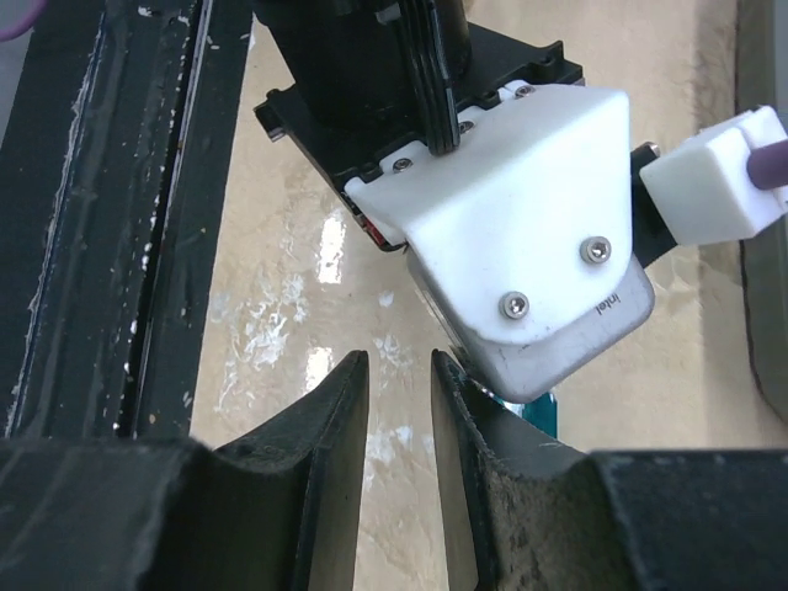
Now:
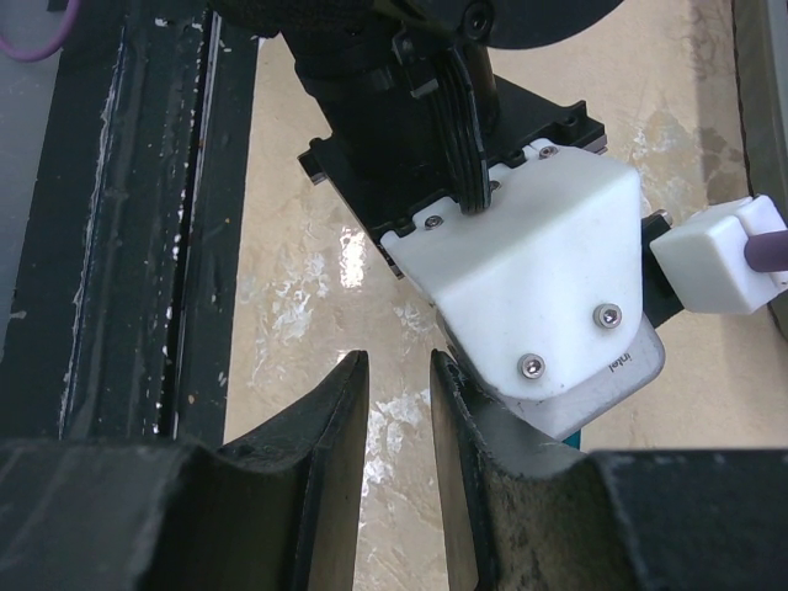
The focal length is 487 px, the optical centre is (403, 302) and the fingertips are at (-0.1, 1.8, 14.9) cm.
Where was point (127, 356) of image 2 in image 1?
[85, 370]
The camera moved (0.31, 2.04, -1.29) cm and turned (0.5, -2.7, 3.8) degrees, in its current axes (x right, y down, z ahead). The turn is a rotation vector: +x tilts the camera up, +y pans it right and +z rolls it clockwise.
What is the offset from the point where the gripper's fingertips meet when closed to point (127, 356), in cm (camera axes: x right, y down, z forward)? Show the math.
In image 1: (85, 370)
Lens distortion: small
Corrected for the turn = (85, 370) rotated by (-0.5, 2.7, -3.8) degrees = (121, 392)
Shift in y = 392 - 356 = 36 px
Pixels from centre = 392 - 302 = 90 px
Depth = (focal length · move down - pixels from centre · move ahead) / shift = (487 · 2.04 - 90 · (-1.29)) / 36 = (993.48 - (-116.1)) / 36 = 1109.58 / 36 = 30.8 cm
Right of the camera ≈ -17.7 cm
Down from the camera ≈ 3.4 cm
Offset = (right, down, depth) - fingertips = (-17.7, 3.4, 30.8) - (-0.1, 1.8, 14.9) = (-17.6, 1.6, 15.9) cm
Between the fingers? no
